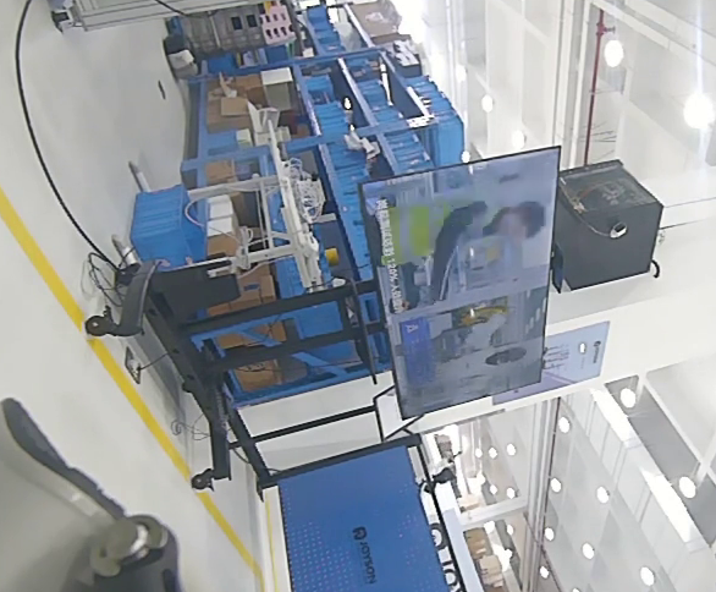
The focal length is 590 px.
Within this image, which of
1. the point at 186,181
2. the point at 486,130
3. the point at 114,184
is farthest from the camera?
the point at 486,130

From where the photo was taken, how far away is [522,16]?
5841mm

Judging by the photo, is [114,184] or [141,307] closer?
[141,307]

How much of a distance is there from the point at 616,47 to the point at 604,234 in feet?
9.808

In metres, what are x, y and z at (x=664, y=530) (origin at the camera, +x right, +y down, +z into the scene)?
(3.140, 2.411, 5.379)

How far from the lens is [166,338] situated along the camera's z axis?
2.632 m

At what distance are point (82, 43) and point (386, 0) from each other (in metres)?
4.064

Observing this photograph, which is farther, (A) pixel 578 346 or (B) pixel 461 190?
(A) pixel 578 346

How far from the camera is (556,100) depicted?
574.7cm

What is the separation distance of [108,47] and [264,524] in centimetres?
286.1

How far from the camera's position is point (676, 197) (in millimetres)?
3721

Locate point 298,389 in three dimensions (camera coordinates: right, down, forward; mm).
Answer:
(-350, 557, 3578)

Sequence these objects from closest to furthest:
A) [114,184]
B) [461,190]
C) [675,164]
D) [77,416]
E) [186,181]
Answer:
[77,416]
[461,190]
[114,184]
[186,181]
[675,164]

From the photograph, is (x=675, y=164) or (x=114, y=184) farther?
(x=675, y=164)

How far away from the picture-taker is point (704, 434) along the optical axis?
505.4 cm

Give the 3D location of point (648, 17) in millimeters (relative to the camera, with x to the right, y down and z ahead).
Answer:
(2592, -2541, 5157)

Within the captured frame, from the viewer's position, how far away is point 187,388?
2.902 m

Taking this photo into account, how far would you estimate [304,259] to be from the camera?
288.2 cm

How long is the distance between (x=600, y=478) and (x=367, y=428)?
353.6 centimetres

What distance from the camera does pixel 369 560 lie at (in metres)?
3.417

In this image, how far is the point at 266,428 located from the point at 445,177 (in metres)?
2.110

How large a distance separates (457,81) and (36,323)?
215.67 inches

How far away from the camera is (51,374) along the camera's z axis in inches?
74.69
